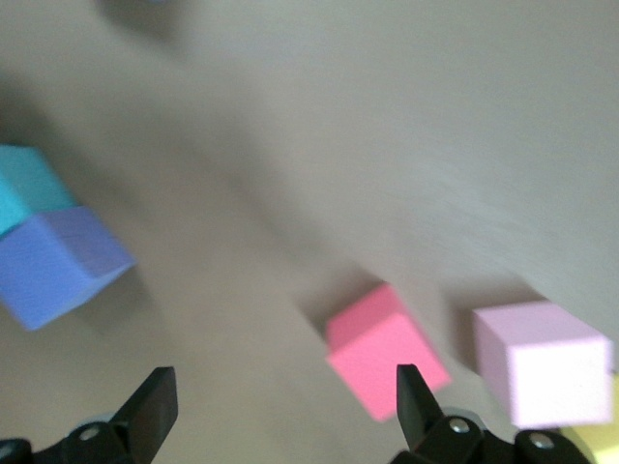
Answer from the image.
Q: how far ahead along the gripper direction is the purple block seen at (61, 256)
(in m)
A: ~0.089 m
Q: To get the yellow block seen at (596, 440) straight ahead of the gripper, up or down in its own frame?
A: down
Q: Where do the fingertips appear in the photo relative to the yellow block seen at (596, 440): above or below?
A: above
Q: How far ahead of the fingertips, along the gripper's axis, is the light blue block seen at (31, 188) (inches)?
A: ~4.4 in
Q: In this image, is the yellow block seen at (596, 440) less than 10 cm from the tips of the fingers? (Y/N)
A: N
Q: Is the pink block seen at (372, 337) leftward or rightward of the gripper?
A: right
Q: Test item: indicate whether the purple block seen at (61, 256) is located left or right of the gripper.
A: left
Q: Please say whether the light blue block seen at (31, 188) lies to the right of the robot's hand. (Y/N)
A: N
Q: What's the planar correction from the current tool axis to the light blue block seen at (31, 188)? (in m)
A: left 0.188 m, up 0.079 m
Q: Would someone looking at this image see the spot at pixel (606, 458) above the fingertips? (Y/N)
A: N
